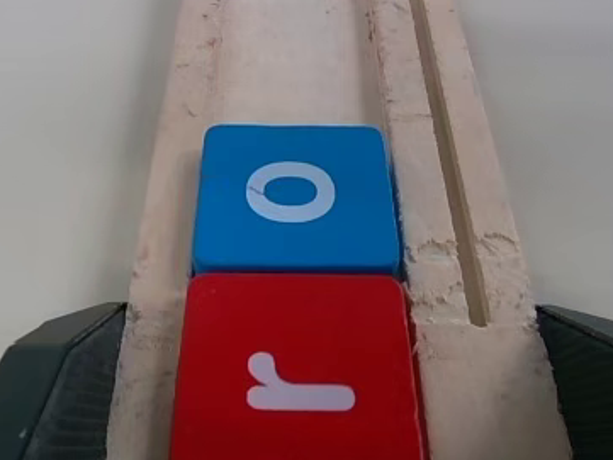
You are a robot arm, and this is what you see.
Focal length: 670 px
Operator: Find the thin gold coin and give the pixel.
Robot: I can't spot any thin gold coin.
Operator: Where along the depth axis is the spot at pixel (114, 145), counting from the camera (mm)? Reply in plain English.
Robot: Seen from the camera, the spot at pixel (114, 145) lies at a depth of 141 mm.
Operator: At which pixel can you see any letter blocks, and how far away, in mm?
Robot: (298, 284), 95 mm
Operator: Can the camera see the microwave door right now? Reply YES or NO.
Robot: NO
